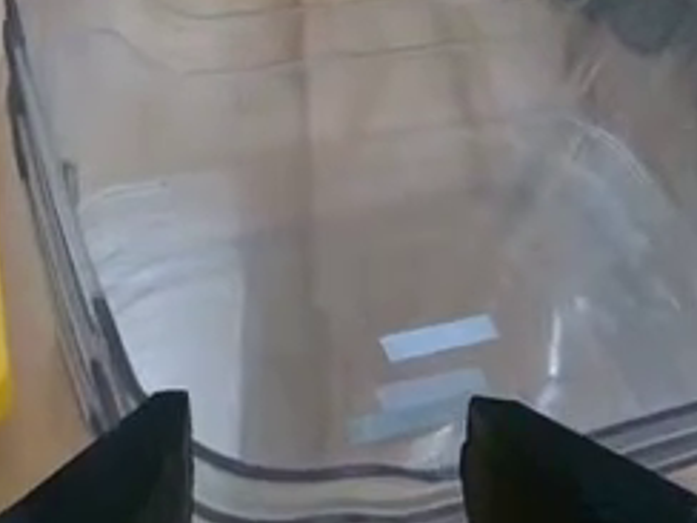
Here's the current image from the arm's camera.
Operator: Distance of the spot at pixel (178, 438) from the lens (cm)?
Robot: 9.1cm
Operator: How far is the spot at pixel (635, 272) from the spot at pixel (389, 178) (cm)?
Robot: 11.1cm
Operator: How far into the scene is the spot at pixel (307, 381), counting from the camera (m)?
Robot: 0.335m
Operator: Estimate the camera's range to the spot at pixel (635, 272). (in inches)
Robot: 16.0in
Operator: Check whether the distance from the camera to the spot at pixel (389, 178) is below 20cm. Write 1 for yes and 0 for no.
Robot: 0
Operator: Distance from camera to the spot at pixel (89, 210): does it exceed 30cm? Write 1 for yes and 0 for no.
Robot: 1
